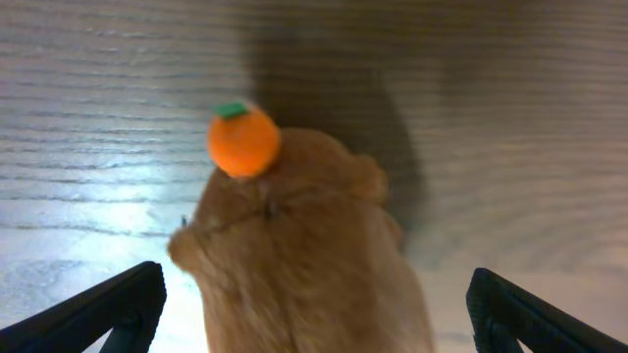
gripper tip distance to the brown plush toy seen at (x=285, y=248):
2 cm.
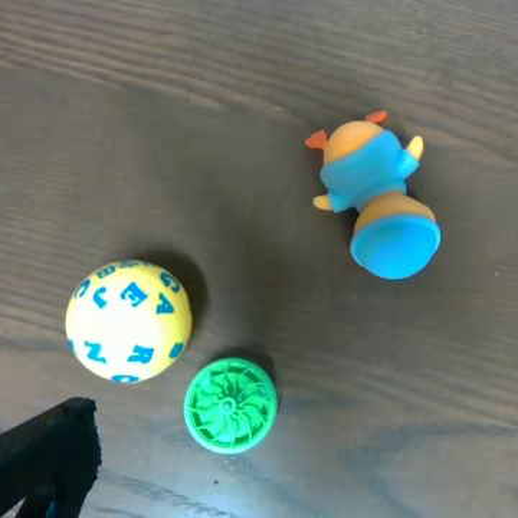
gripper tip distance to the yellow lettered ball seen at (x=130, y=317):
17 cm.
